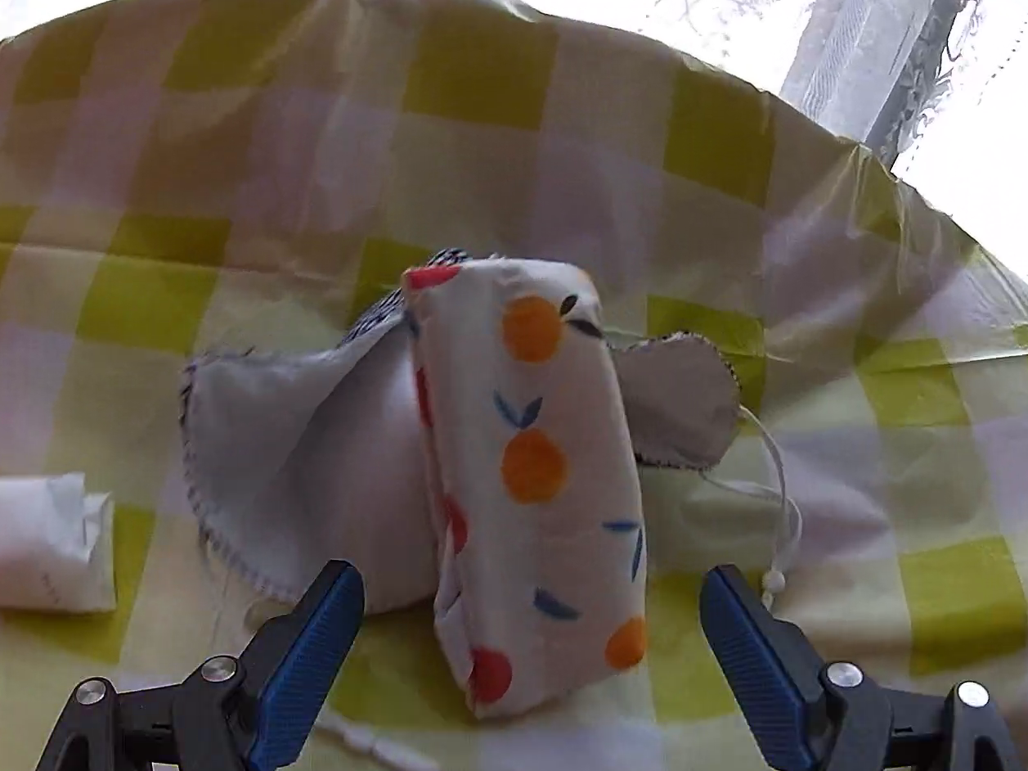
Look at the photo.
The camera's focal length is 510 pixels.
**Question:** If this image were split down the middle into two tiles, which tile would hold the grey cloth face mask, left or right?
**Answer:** left

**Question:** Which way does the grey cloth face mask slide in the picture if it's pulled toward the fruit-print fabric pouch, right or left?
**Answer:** right

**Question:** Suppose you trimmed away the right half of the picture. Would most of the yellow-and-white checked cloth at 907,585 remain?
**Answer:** no

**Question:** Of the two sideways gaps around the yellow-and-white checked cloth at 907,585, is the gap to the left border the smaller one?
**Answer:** no

